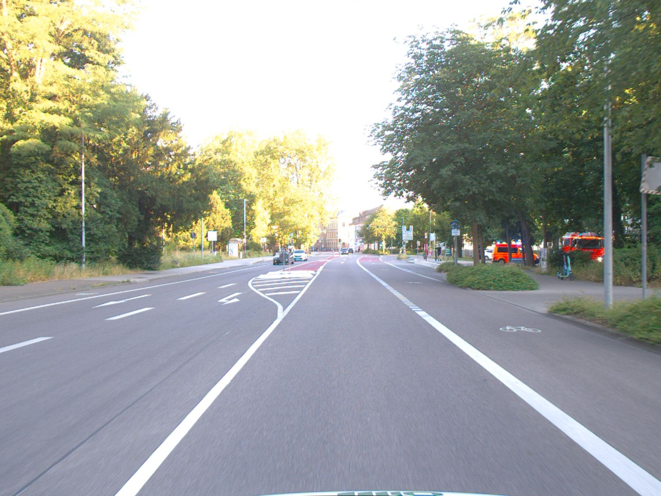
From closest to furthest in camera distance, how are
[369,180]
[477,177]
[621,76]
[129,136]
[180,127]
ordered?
1. [621,76]
2. [477,177]
3. [369,180]
4. [129,136]
5. [180,127]

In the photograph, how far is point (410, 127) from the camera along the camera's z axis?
31878 mm

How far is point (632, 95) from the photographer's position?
12.4 meters

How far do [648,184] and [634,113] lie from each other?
7.51 feet

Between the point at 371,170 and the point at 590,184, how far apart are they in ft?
33.9

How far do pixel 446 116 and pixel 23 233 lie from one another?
22.6m

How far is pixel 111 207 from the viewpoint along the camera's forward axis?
3982cm

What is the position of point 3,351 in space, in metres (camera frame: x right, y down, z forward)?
(-5.08, 1.53, 10.59)

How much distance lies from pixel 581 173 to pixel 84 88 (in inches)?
1063

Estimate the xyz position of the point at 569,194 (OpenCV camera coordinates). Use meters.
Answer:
(12.12, -2.60, 33.38)

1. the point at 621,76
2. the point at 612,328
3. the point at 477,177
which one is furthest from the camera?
the point at 477,177

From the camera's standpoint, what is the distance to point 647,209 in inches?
582

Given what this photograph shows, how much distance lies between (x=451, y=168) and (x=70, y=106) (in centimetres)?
1962

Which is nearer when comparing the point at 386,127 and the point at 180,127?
the point at 386,127

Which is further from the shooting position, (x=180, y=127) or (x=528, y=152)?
(x=180, y=127)

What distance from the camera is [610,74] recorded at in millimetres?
12680

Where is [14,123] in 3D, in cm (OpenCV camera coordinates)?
(-1616, -606, 3475)

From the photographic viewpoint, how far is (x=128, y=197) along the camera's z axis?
42413mm

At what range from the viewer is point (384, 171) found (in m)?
30.5

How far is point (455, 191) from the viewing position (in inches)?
1146

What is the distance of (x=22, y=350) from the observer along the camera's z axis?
10.5 metres

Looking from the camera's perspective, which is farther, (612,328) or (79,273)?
(79,273)

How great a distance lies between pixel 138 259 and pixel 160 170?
5968 millimetres
